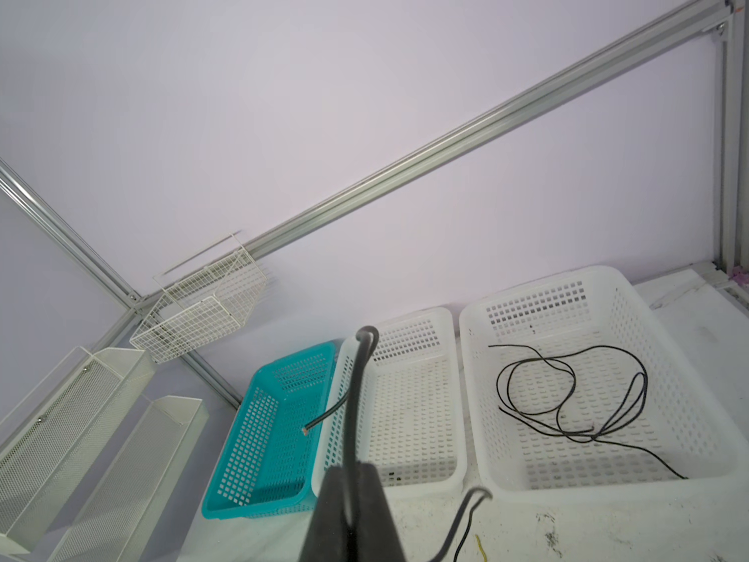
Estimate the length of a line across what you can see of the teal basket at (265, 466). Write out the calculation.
True size ≈ 35.7 cm
Edge pixels: (257, 517), (278, 360)
Size in pixels = √((278 − 257)² + (517 − 360)²) = 158 px
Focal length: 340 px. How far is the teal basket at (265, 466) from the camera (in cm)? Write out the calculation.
Depth = focal length × true size / size in pixels = 340 × 35.7 / 158 = 76.8 cm
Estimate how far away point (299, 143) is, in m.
0.59
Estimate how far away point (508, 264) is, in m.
0.67
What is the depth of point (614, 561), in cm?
39.8
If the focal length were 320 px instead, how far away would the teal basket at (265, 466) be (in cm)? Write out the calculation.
Depth = focal length × true size / size in pixels = 320 × 35.7 / 158 = 72.3 cm
